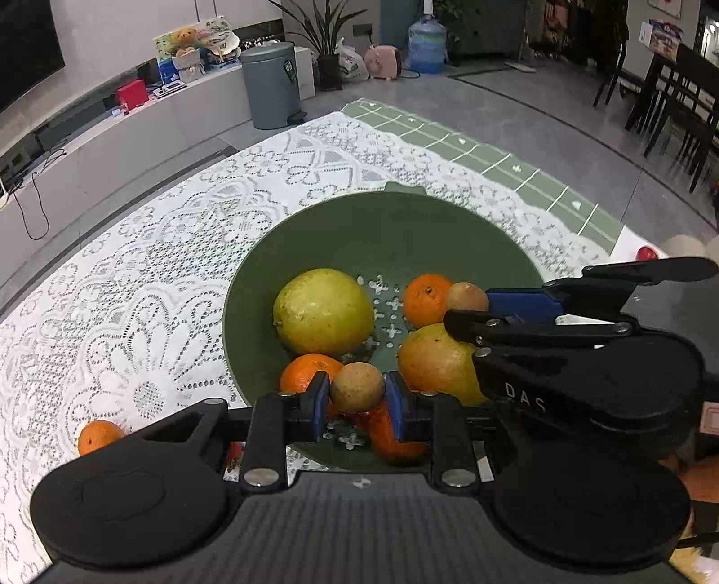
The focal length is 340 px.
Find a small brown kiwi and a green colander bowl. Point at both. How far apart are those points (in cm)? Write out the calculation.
Small brown kiwi: at (357, 387), depth ~ 14.6 cm
Green colander bowl: at (314, 233), depth ~ 24.6 cm
Difference in the image plane ~ 9.4 cm
Depth difference = 24.6 - 14.6 = 10.0 cm
Straight-line distance = sqrt(difference in the image plane**2 + depth difference**2) = sqrt(9.4**2 + 10.0**2) = 13.7 cm
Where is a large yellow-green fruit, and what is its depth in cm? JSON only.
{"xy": [323, 311], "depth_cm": 21.1}
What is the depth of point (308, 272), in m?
0.230
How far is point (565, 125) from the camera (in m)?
1.541
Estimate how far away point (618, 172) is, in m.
1.261
